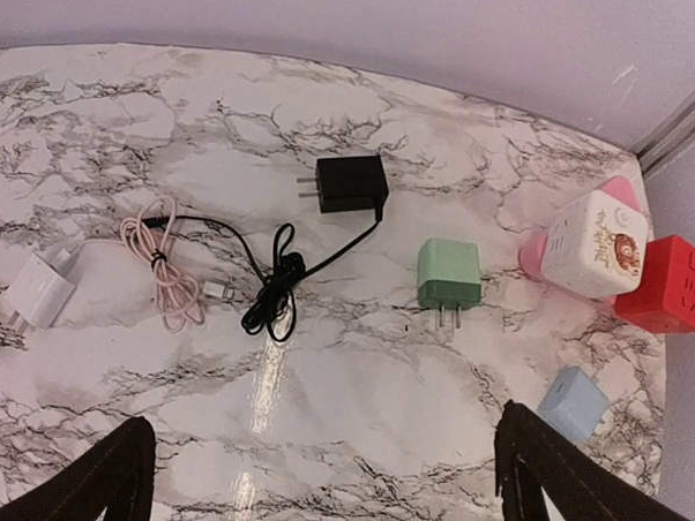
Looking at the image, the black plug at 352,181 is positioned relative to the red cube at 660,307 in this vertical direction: up.
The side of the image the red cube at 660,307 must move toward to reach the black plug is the left.
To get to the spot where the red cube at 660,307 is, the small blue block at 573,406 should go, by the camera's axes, 6 cm right, 7 cm up and 3 cm back.
